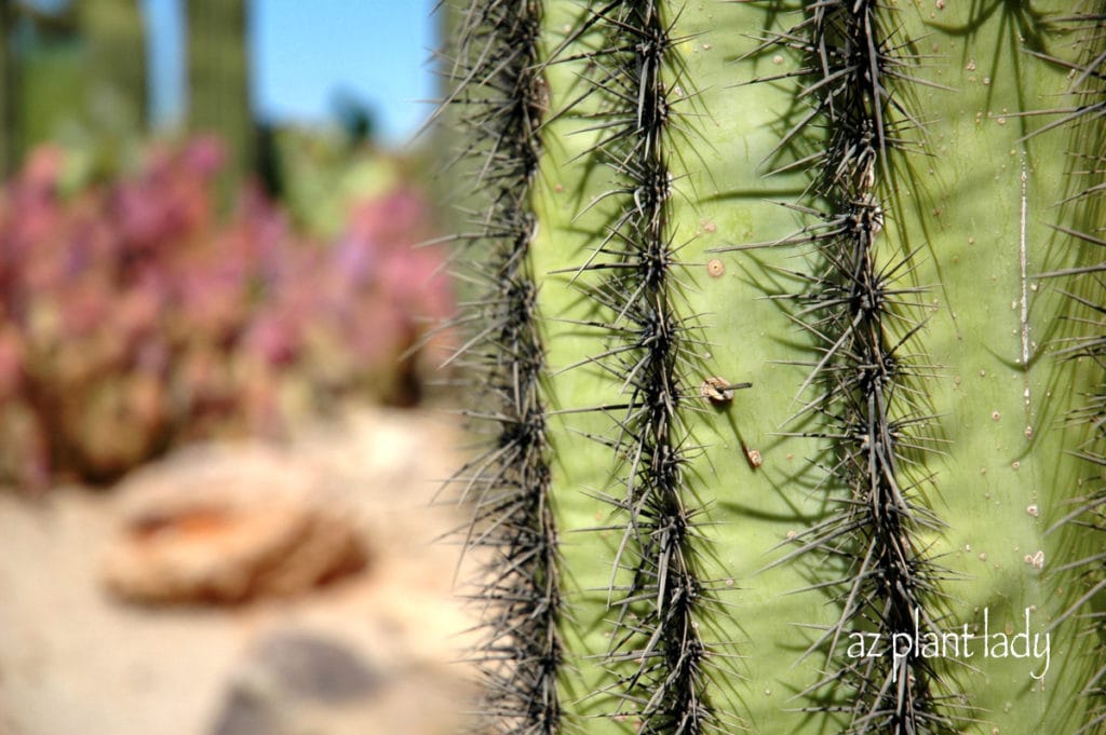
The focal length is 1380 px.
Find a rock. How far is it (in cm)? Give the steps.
Location: (229, 531)
Edges: (111, 542), (353, 523)
Apparent span = √((353 − 111)² + (542 − 523)²) = 243 px
Real span ≈ 46.0 cm
Depth = focal length × real span / apparent span = 1380 × 46.0 / 243 = 261.2 cm
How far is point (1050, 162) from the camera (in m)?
1.286
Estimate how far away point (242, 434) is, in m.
3.041
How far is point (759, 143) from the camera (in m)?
1.305
